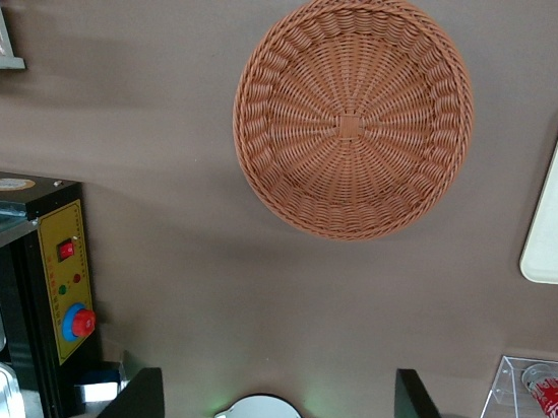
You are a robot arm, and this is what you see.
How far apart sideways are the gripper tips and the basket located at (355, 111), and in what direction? right: 7.1cm
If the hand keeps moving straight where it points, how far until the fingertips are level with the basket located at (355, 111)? 38.2cm
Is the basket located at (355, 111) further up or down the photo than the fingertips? up
